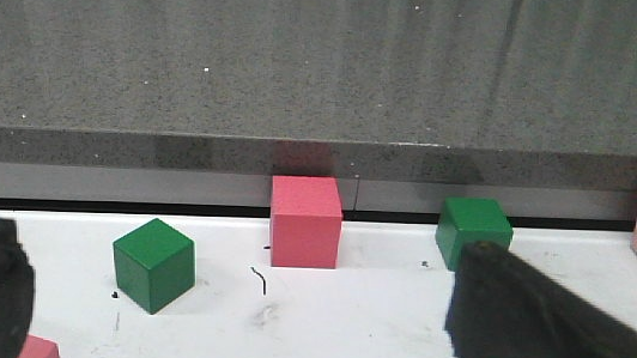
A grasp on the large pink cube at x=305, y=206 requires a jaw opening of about 60 millimetres.
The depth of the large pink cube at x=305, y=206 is 515 millimetres.
